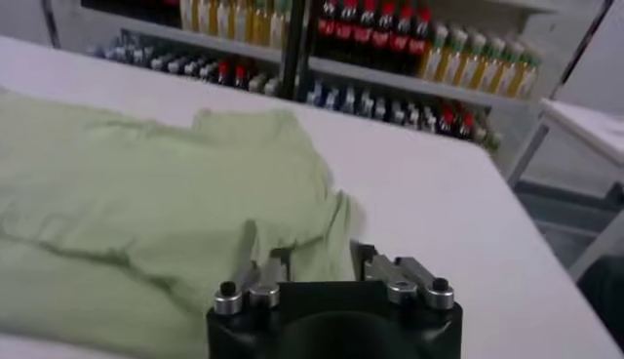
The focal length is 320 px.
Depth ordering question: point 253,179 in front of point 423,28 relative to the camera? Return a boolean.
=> True
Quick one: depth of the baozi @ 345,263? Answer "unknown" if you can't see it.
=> unknown
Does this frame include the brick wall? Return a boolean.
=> False
